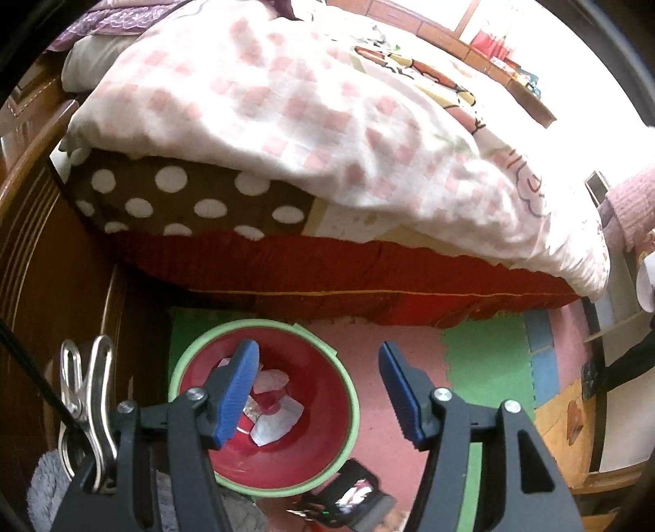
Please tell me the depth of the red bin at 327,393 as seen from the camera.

15.3 in

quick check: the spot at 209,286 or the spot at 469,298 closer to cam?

the spot at 209,286

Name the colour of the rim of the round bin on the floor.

The rim of the bin is light green.

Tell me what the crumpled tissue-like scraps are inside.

The crumpled scraps are inside the round bin on the floor.

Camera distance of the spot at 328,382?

14.6 in

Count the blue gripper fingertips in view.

There are two blue gripper fingertips.

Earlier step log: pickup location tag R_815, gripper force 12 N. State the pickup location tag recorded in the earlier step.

The pickup location tag was R_815.

